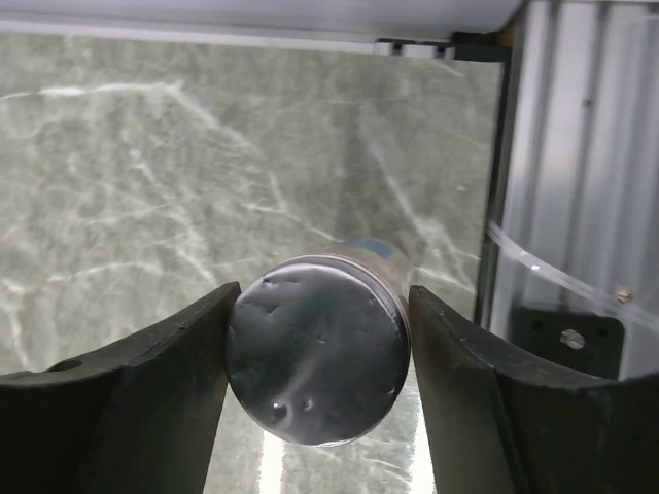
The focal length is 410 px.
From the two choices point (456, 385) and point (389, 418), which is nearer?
point (456, 385)

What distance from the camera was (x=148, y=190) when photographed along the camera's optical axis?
0.278 metres

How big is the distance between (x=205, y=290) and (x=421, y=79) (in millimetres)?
201

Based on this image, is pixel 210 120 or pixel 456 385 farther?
pixel 210 120

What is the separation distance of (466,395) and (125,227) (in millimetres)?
268

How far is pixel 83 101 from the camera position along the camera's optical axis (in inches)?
10.93

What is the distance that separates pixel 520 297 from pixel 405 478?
5.74 inches

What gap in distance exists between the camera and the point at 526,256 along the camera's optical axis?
0.848 ft

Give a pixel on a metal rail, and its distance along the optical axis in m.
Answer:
[577,206], 0.257 m

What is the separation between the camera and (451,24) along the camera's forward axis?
0.918 ft

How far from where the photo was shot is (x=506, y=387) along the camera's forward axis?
62 millimetres

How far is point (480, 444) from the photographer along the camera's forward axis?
0.238 ft

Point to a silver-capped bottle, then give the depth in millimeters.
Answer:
[313, 355], 117 millimeters

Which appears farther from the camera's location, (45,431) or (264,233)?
(264,233)

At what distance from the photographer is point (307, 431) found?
117mm

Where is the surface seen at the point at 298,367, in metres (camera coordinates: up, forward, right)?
(-0.036, 0.118, -0.011)

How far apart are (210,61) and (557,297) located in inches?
10.90

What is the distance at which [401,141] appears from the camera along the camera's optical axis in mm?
264

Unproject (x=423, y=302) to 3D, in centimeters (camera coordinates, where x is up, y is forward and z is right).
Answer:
(-1.8, 12.5, 2.7)
